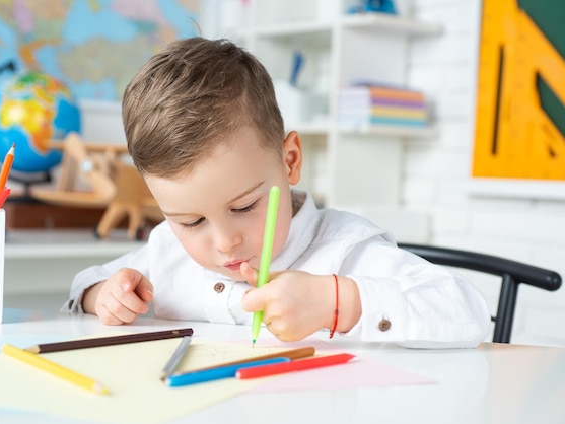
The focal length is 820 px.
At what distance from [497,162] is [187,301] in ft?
4.64

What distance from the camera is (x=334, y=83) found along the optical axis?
239cm

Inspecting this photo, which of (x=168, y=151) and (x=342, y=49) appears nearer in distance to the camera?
(x=168, y=151)

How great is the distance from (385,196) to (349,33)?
1.66 ft

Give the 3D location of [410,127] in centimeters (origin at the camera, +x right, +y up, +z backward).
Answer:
(37, 25, -239)

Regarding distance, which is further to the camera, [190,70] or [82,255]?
[82,255]

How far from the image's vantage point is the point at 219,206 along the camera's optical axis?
0.87 metres

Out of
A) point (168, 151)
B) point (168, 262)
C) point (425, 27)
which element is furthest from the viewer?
point (425, 27)

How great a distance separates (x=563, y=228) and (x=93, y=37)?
60.4 inches

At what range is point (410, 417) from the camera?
1.88 ft

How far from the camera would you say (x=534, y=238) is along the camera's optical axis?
222cm

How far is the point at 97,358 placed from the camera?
0.72 m

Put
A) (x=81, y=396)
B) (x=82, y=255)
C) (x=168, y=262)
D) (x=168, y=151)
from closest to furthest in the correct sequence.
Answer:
(x=81, y=396) → (x=168, y=151) → (x=168, y=262) → (x=82, y=255)

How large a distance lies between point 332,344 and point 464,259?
0.42 m

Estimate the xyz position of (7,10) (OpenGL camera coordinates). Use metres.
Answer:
(-0.81, 0.59, -2.42)

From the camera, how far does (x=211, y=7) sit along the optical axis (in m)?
2.94

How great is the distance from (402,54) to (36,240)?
4.02ft

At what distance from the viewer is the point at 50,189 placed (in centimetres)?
251

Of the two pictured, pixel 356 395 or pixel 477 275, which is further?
pixel 477 275

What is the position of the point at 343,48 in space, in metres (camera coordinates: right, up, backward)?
(0.18, 0.48, -2.41)

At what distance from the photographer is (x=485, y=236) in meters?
2.33

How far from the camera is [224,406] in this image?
0.59 metres

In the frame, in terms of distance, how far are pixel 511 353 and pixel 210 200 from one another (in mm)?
345
